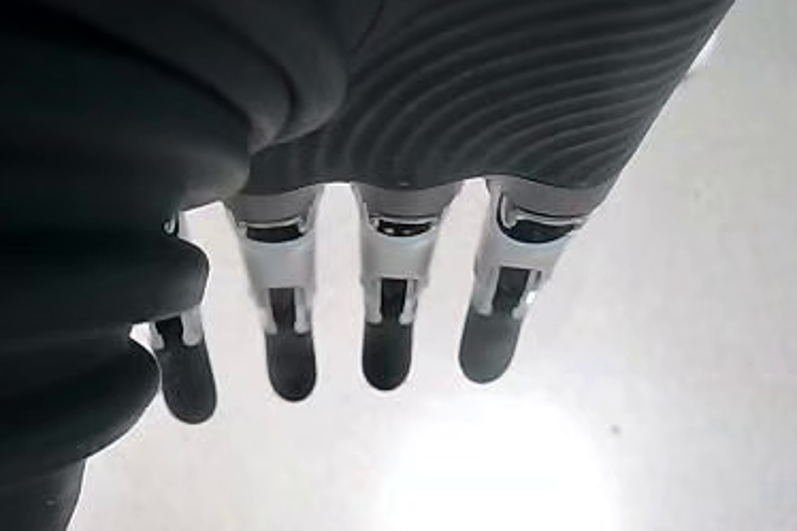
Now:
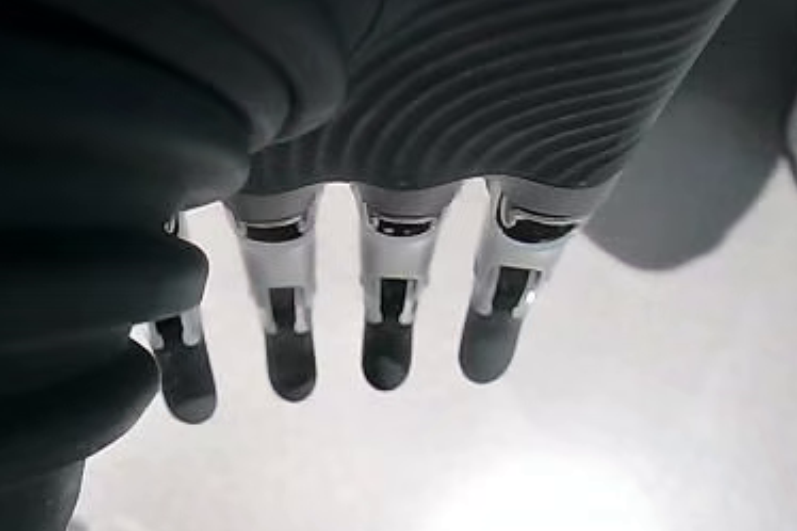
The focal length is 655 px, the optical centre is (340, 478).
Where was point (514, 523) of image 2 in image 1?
[434, 455]
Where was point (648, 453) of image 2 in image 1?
[549, 357]
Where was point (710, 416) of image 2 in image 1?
[600, 309]
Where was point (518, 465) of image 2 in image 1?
[426, 398]
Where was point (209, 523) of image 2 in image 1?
[127, 526]
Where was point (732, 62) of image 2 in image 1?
out of view
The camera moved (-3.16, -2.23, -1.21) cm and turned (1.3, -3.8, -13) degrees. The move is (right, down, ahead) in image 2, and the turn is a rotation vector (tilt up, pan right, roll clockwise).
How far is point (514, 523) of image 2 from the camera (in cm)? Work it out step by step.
In image 1: (434, 455)
Lens distortion: small
With the camera's turn undone = (434, 455) rotated by (-1.3, 3.8, 13) degrees = (480, 496)
Parallax in x = 480 − 514 = -34 px
Pixels from centre = 480 − 340 = 140 px
Depth = (focal length × move right − pixels from centre × move ahead) ÷ parallax = (655 × (-3.16) − 140 × (-1.21)) ÷ (-34) = (-2069.8 − (-169.4)) ÷ (-34) = -1900.4 ÷ (-34) = 55.9 cm
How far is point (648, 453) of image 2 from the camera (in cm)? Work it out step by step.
In image 1: (549, 357)
Lens distortion: small
With the camera's turn undone = (549, 357) rotated by (-1.3, 3.8, 13) degrees = (618, 425)
Parallax in x = 618 − 648 = -30 px
Pixels from centre = 618 − 340 = 278 px
Depth = (focal length × move right − pixels from centre × move ahead) ÷ parallax = (655 × (-3.16) − 278 × (-1.21)) ÷ (-30) = (-2069.8 − (-336.38)) ÷ (-30) = -1733.42 ÷ (-30) = 57.8 cm
